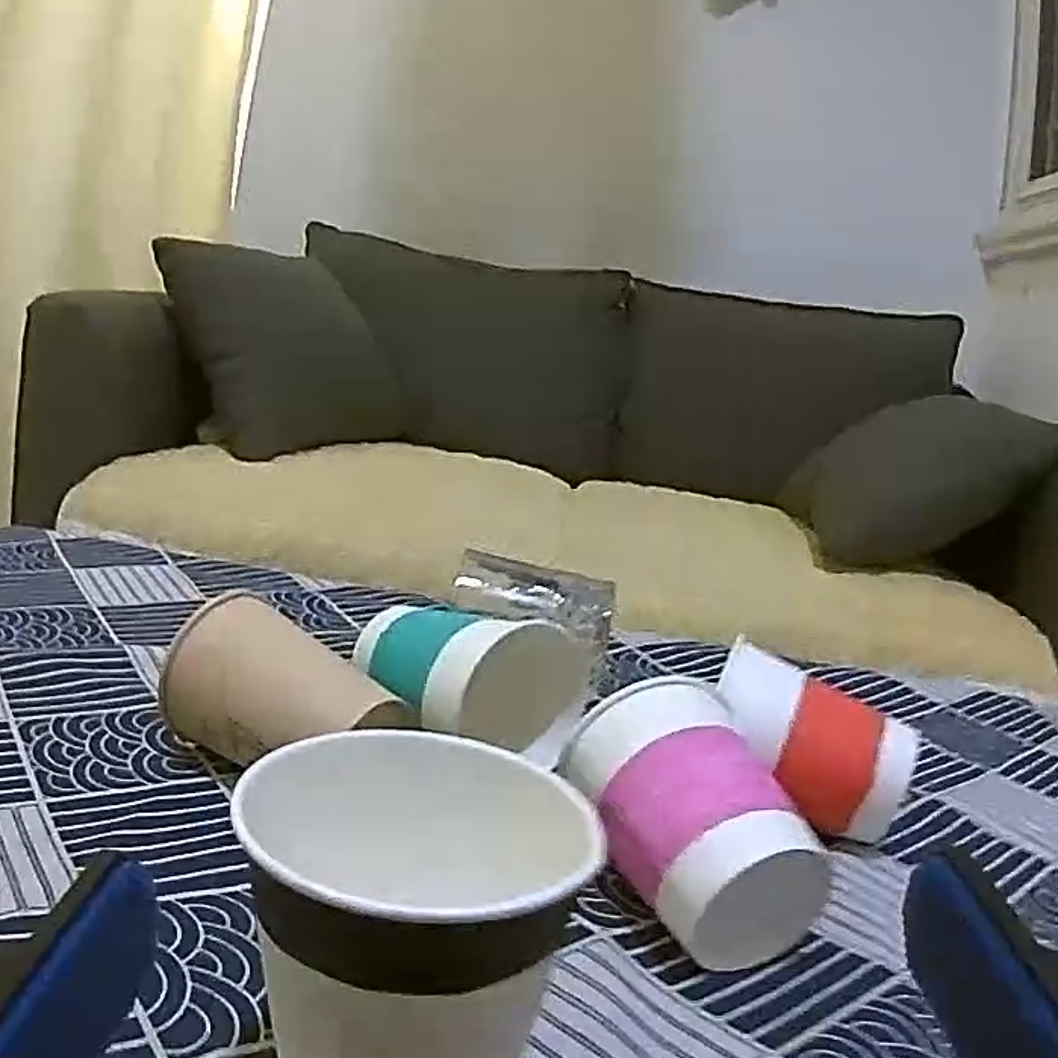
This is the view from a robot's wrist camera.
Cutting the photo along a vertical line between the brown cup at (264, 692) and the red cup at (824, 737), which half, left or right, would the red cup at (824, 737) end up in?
right
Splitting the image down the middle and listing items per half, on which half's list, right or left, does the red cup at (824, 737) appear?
right
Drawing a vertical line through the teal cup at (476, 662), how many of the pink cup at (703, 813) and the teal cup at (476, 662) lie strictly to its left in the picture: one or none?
none
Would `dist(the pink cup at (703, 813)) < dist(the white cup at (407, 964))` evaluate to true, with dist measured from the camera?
no
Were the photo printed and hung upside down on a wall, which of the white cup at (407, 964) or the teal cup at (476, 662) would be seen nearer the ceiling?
the white cup
